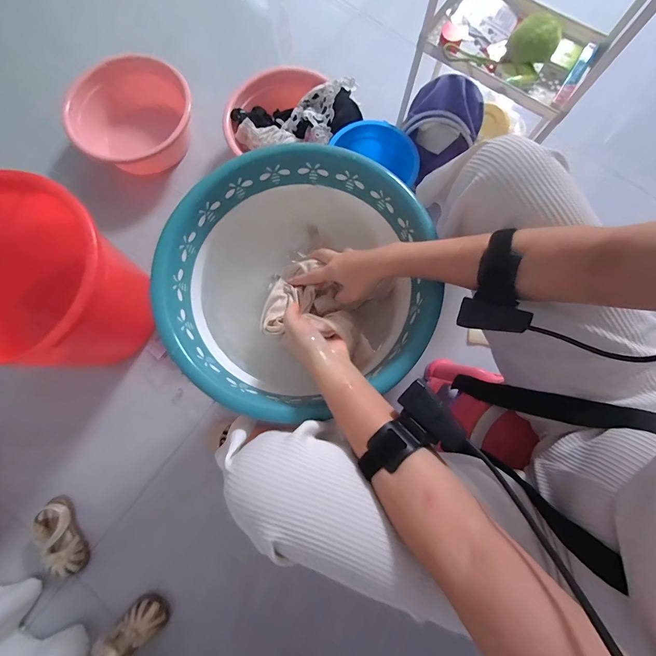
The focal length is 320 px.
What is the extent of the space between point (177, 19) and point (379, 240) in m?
1.651

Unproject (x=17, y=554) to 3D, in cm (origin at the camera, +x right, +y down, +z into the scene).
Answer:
(-67.5, 49.2, 70.1)

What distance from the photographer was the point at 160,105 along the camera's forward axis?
866mm

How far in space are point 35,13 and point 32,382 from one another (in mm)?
1364

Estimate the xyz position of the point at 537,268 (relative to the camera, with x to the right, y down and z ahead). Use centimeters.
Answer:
(20.1, -5.7, 30.9)

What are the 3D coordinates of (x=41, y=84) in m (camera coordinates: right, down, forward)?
(-1.163, -0.986, 1.306)

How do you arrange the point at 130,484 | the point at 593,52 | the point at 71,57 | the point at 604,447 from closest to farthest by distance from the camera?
the point at 604,447, the point at 593,52, the point at 130,484, the point at 71,57

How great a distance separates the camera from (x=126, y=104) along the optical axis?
0.824 m

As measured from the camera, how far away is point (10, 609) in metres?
0.621

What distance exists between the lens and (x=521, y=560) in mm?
229

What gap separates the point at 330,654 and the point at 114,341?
1.003 metres

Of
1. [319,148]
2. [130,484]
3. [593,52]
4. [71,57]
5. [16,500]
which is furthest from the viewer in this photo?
[71,57]

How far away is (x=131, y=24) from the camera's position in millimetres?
1355

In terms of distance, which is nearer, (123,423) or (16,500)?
(16,500)

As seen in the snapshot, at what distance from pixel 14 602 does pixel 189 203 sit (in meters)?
0.851

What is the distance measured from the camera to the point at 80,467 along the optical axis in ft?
3.038

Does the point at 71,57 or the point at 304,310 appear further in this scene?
the point at 71,57

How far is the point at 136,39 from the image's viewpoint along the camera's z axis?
1.395 m

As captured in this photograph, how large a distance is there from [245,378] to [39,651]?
0.698 meters

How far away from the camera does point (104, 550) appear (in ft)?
2.504

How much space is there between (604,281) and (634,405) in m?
0.178

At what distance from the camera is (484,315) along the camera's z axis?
0.352m

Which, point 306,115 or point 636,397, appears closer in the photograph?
point 636,397
